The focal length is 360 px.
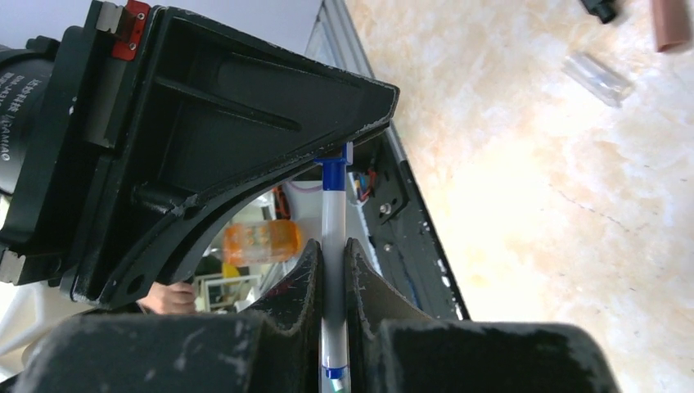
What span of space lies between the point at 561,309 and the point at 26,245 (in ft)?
0.98

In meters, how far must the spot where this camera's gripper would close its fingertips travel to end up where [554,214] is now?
0.19

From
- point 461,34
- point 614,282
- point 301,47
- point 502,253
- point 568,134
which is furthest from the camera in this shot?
point 301,47

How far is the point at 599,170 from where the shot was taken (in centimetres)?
22.5

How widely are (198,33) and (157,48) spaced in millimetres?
15

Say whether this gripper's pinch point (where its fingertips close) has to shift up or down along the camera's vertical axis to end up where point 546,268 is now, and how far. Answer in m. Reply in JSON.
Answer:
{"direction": "down", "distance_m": 0.032}

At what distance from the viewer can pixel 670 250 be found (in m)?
0.19

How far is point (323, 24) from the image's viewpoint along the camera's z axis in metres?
0.60

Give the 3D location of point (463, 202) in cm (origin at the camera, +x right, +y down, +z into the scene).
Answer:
(11.1, 0.4, 33.7)

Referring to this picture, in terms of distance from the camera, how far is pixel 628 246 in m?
0.21

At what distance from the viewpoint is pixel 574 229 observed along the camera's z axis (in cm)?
24.1

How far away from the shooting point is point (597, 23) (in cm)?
22.2

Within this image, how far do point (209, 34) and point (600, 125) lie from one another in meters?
0.23

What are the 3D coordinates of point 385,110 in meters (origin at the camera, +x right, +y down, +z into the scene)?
(0.014, -0.031, 0.125)

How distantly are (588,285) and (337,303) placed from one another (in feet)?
0.68

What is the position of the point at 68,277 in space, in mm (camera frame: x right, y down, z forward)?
(-88, 25, 110)

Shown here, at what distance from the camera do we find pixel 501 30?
28.6 cm

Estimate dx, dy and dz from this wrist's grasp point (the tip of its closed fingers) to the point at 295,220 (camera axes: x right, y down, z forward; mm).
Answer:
(-109, 27, 630)

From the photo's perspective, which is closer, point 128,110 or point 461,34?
point 128,110

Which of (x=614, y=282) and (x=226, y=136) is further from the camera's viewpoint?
(x=614, y=282)

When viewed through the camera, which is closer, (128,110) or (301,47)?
(128,110)

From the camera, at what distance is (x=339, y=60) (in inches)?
21.97

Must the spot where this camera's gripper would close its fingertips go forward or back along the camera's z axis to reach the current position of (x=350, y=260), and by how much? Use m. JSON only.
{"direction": "back", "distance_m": 0.033}

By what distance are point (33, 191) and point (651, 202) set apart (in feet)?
0.94

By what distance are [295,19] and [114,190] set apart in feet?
1.97

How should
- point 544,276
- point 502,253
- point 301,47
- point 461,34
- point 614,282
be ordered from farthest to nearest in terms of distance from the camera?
point 301,47 > point 461,34 > point 502,253 > point 544,276 > point 614,282

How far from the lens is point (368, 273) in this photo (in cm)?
10.5
